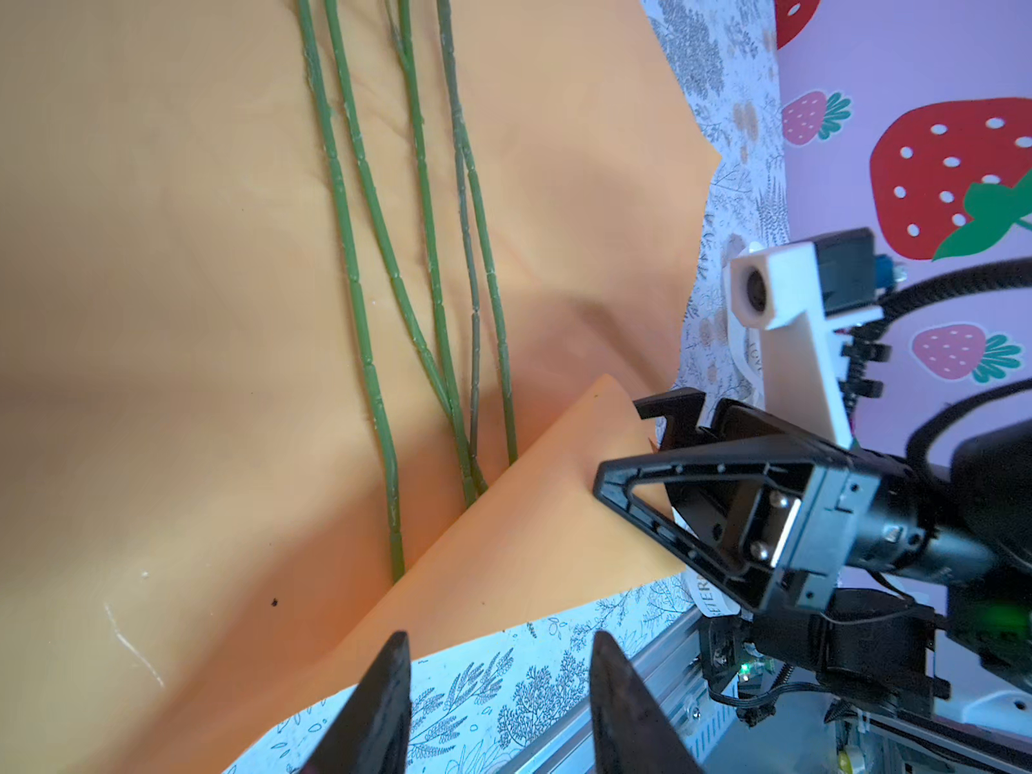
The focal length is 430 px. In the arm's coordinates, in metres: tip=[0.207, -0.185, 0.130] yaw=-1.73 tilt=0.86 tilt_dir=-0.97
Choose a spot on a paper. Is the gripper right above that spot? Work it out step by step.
Paper: pixel (144, 482)
Spot straight below the gripper: (319, 551)
Error right in the image: about -0.060 m
Error up in the image: about 0.031 m
Image right, in the arm's axes = (cos(yaw), sin(yaw)) = (cos(-1.73), sin(-1.73)) = (-0.159, -0.987)
Image up, in the arm's axes = (-sin(yaw), cos(yaw)) = (0.987, -0.159)
Move = error right * image right + error up * image up = -0.060 * (-0.159, -0.987) + 0.031 * (0.987, -0.159) = (0.040, 0.054) m
Goal = tip + move = (0.207, -0.185) + (0.040, 0.054) = (0.247, -0.131) m
Length of the move = sqrt(0.040^2 + 0.054^2) = 0.067 m
Lined up (within 0.02 m)? 0.067 >= 0.02, so no
